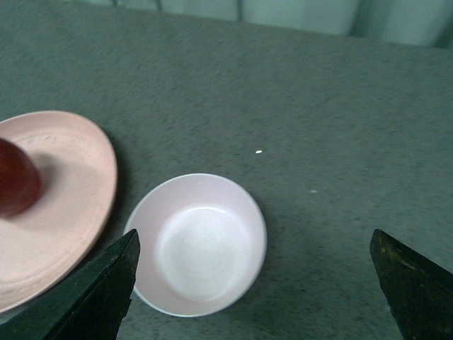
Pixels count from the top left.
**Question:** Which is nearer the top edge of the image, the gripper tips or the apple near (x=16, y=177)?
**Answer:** the apple near (x=16, y=177)

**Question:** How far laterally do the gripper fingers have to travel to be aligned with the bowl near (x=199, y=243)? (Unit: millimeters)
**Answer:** left by 34mm

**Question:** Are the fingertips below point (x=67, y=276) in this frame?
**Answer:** no

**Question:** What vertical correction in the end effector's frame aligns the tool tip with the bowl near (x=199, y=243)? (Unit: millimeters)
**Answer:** down by 125mm

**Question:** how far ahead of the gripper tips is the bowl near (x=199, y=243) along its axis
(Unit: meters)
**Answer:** 0.126m

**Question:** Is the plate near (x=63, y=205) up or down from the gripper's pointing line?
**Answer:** down

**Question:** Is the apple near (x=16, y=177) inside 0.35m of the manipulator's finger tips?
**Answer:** yes

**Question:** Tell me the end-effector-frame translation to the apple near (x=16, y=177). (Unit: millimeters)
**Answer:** left by 216mm, down by 72mm and forward by 160mm

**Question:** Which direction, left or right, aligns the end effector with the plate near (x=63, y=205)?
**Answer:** left

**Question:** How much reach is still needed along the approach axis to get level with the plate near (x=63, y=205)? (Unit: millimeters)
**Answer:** 174mm

